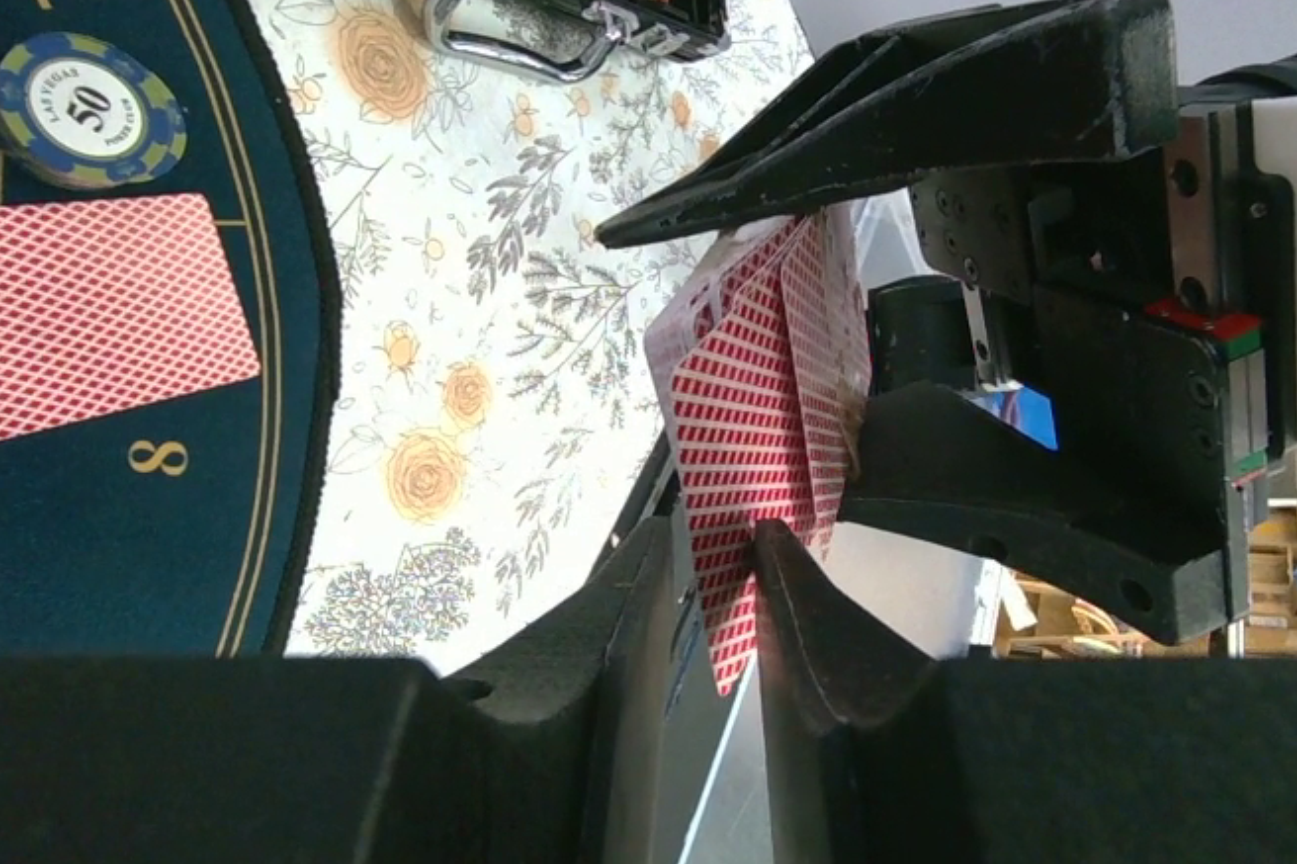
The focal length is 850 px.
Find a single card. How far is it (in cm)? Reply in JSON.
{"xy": [66, 321], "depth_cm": 24.9}
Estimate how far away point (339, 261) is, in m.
0.330
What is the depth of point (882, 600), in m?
0.735
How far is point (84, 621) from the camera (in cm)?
24.8
